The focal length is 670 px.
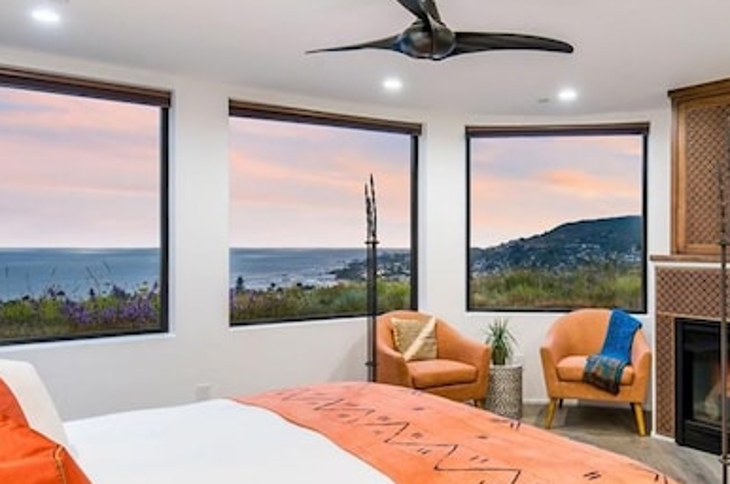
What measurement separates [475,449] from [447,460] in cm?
13

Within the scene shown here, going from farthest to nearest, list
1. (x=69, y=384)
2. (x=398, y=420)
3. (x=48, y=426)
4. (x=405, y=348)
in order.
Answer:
(x=405, y=348) → (x=69, y=384) → (x=398, y=420) → (x=48, y=426)

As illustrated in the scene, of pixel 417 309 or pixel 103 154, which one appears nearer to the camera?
pixel 103 154

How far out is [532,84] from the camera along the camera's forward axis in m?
4.47

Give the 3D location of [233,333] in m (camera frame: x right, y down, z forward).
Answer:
(-0.91, 0.65, 4.87)

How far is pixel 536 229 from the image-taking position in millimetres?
5801

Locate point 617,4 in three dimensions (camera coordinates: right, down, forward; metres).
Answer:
(1.16, -1.09, 2.94)

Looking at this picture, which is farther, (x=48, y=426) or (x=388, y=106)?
(x=388, y=106)

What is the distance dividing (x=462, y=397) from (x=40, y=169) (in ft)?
10.4

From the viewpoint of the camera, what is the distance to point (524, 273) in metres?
5.79

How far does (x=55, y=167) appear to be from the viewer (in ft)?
14.8

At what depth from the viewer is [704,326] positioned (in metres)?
4.26

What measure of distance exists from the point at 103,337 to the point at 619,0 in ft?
12.0

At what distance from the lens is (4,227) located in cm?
435

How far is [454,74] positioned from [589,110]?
1.56 metres

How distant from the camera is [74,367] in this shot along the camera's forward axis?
430 centimetres

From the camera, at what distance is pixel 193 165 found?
472 cm

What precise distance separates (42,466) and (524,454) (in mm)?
1298

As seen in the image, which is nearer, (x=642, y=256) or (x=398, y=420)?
(x=398, y=420)

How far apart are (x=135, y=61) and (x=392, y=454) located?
10.3ft

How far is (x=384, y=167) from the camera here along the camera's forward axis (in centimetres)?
569

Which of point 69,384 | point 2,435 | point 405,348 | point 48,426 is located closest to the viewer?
point 2,435

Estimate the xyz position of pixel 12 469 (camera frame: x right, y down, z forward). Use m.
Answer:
(-0.66, 0.43, 1.35)
